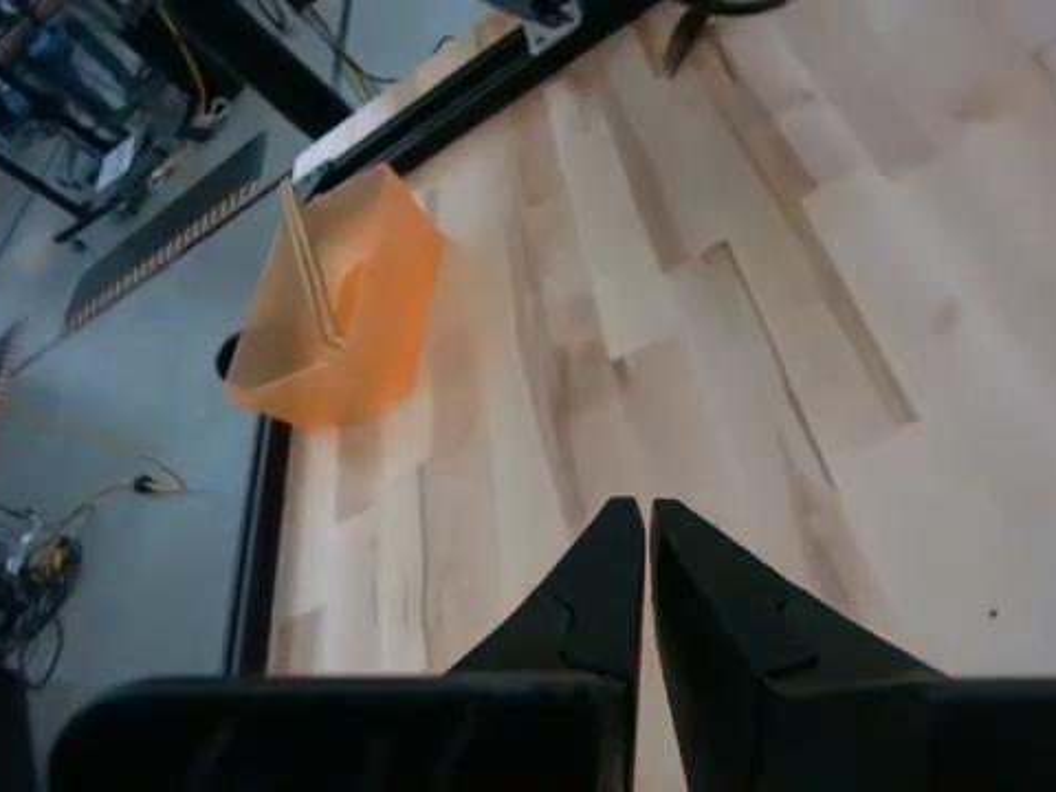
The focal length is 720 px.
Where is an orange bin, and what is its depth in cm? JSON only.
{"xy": [322, 372], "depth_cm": 46.3}
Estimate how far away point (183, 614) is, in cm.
197.1
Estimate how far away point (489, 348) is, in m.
0.477
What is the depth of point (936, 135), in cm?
36.9
